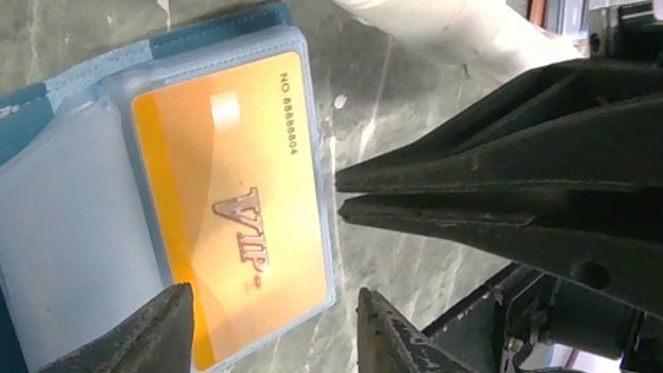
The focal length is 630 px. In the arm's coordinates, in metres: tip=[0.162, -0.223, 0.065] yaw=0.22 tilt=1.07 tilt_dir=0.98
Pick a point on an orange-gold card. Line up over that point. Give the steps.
Orange-gold card: at (223, 125)
Where the gripper would land: (172, 270)
Gap right in the picture ≈ 0.016 m
Gap up in the picture ≈ 0.038 m
Picture right, in the arm's axes = (cos(yaw), sin(yaw)) = (cos(0.22), sin(0.22)) = (0.976, 0.218)
Picture up, in the arm's axes = (-sin(yaw), cos(yaw)) = (-0.218, 0.976)
Move = gap right × picture right + gap up × picture up = 0.016 × (0.976, 0.218) + 0.038 × (-0.218, 0.976) = (0.007, 0.041) m
Goal = tip + move = (0.162, -0.223) + (0.007, 0.041) = (0.169, -0.182) m
Distance to move = √(0.007² + 0.041²) = 0.042 m
Lined up already (within 0.02 m)? 0.042 ≥ 0.02, so no
